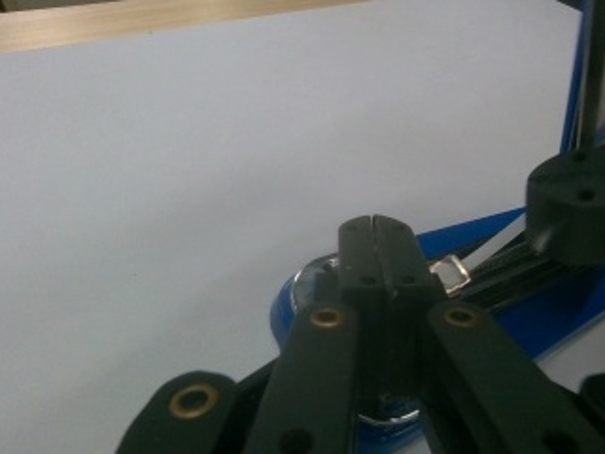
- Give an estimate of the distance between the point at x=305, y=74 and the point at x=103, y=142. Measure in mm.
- 118 millimeters.
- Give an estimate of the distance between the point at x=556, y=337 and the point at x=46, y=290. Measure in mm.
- 157 millimeters.
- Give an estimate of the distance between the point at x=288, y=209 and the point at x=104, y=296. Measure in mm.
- 71 millimeters.
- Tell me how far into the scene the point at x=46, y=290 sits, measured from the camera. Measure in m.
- 0.131 meters.
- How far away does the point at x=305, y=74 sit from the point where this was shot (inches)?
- 9.5 inches.
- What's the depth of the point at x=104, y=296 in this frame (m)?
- 0.132 meters.
